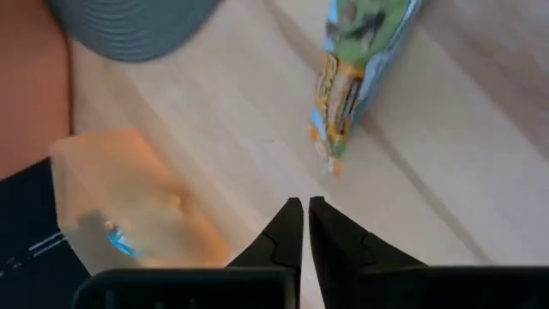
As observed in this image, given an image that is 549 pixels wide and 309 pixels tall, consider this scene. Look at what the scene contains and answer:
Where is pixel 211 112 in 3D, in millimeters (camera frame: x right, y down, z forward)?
(-47, -33, 200)

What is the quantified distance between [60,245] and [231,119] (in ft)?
6.915

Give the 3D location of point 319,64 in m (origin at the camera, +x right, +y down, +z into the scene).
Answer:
(0.021, -0.046, 0.137)

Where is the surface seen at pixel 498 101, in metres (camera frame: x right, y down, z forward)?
(0.083, -0.021, 0.102)

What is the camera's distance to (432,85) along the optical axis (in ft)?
0.370

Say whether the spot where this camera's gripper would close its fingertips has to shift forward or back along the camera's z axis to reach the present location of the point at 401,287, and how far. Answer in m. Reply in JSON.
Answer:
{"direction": "back", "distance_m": 0.067}

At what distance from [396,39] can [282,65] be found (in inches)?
2.47

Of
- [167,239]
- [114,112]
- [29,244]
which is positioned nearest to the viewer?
[167,239]

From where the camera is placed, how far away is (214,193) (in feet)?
0.806

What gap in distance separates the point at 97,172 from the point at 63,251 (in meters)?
1.984

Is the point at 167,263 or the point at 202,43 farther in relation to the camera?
the point at 167,263

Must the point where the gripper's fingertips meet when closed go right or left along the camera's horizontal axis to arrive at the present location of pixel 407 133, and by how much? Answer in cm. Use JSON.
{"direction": "right", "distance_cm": 5.0}

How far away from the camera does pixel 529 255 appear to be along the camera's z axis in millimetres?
119

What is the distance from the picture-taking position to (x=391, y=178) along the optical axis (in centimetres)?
14.2

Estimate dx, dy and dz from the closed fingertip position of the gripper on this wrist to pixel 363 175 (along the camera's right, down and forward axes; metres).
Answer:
(0.037, -0.009, 0.041)

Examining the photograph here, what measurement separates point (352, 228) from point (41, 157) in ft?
1.454

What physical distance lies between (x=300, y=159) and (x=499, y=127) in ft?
0.320

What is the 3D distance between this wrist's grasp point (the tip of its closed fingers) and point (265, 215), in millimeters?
111

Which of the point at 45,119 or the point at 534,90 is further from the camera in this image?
the point at 45,119

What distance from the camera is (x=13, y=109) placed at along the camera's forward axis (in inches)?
10.74

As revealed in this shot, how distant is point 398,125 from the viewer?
0.419ft

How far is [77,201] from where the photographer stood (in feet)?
1.185

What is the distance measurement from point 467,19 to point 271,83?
0.309 feet

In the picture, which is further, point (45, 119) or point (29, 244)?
point (29, 244)

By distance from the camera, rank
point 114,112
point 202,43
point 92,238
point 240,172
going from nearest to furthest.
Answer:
point 202,43
point 240,172
point 114,112
point 92,238

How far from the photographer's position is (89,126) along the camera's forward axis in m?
0.344

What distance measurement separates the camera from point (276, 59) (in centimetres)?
15.0
